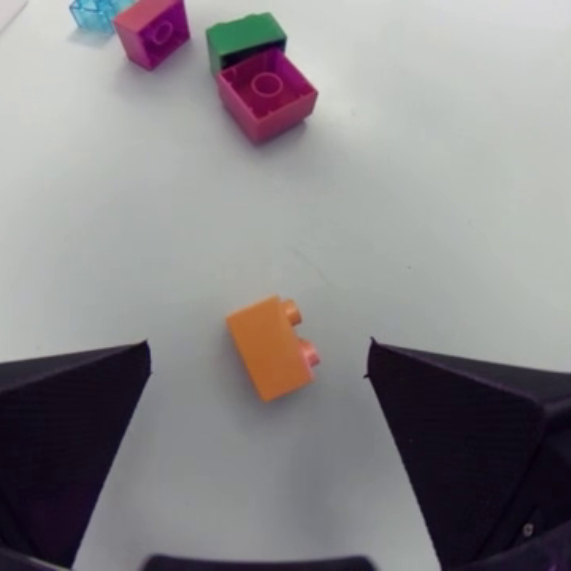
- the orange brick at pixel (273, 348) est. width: 0.020 m.
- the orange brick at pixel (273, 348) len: 0.032 m.
